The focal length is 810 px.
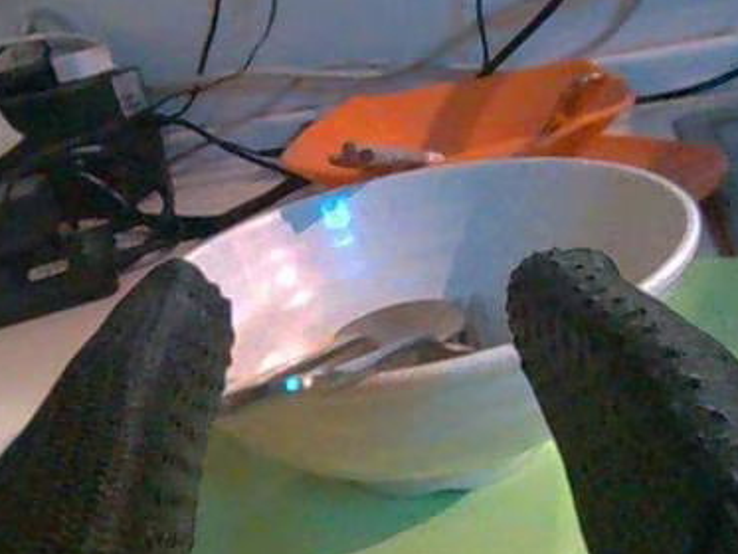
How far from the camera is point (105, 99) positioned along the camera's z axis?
0.625 m

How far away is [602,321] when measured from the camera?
8.6 centimetres

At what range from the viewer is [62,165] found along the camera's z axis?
1.870ft

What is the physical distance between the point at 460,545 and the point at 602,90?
1.043 ft

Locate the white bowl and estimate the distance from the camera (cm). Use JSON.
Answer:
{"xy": [461, 305], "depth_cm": 28.3}

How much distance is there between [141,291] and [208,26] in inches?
24.08

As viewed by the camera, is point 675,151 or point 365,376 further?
point 675,151

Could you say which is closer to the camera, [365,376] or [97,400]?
[97,400]

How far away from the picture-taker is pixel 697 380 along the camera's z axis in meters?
0.072

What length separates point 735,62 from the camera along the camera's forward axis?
576 millimetres

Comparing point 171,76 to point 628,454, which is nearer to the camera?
point 628,454

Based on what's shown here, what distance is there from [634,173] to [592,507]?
0.587 feet

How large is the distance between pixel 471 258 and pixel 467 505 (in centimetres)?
9.3

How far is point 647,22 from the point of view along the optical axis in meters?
0.587

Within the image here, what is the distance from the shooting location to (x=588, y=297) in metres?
0.091

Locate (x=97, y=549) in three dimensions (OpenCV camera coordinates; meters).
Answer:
(-0.021, 0.021, 0.060)

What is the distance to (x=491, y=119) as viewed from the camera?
0.507 metres

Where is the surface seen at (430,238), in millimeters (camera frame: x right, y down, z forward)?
(22, -14, 296)
